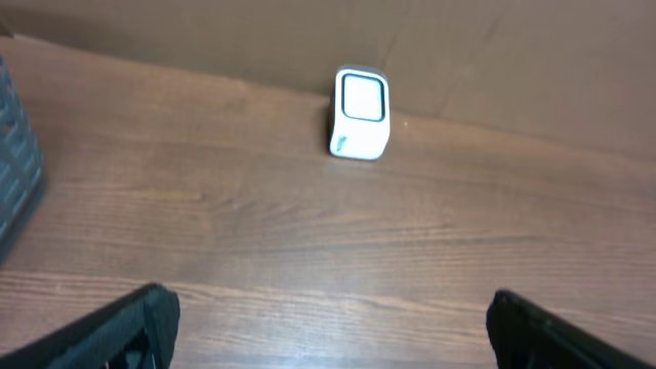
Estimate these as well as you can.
What's the along-axis gap between the gripper tips and the grey basket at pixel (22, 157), in centimetres? Round it. That'd be 24 centimetres.
Is the target, the grey basket, left or right of where the fingers are? That's left.
